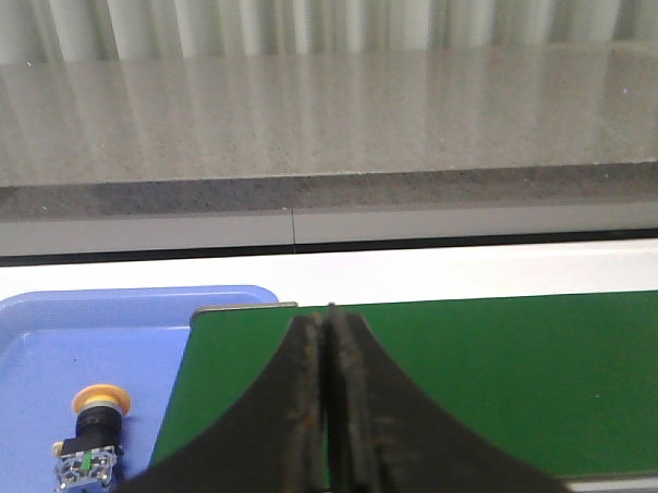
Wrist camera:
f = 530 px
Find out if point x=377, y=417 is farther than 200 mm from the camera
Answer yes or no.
No.

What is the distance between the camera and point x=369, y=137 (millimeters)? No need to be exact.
645 mm.

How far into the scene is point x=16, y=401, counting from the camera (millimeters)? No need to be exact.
424 mm.

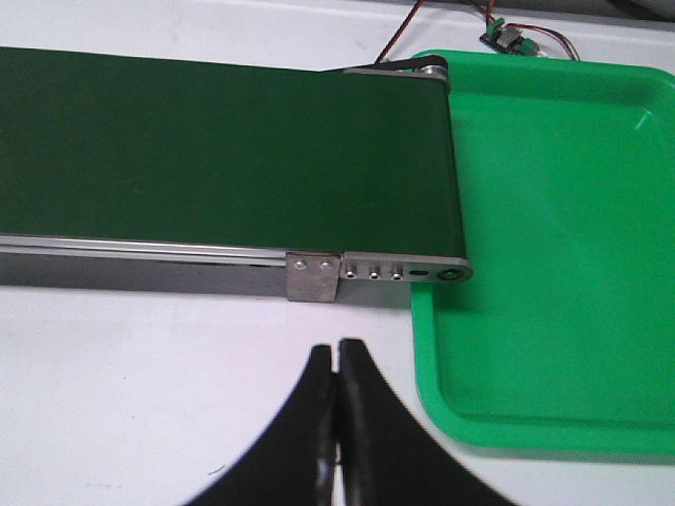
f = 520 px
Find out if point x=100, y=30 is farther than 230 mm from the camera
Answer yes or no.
Yes.

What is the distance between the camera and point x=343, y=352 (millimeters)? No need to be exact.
107 mm.

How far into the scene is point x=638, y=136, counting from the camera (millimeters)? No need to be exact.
462 mm.

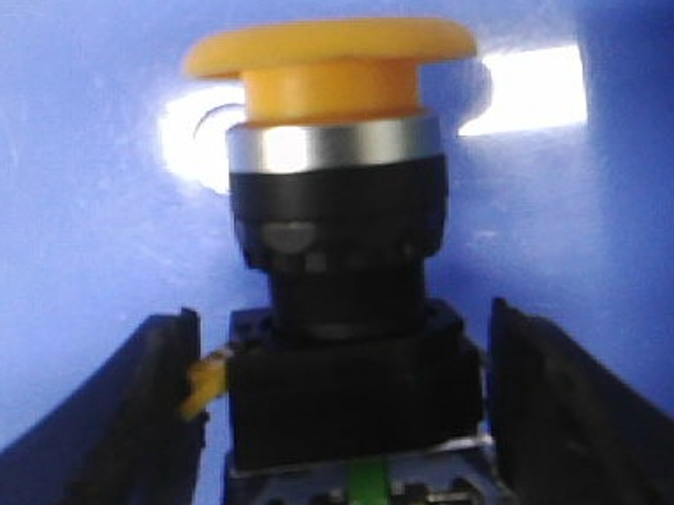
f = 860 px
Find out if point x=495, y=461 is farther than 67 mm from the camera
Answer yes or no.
Yes.

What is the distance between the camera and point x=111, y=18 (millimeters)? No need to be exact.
153 mm.

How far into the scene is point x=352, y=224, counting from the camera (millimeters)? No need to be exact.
107 mm.

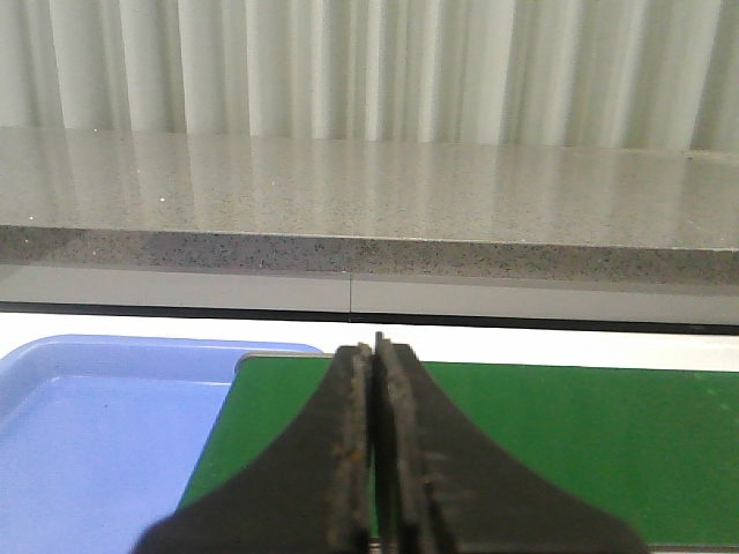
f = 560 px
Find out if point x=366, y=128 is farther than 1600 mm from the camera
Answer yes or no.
No.

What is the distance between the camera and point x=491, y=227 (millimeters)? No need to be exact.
606 mm.

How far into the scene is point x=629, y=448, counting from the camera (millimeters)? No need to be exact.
316 mm.

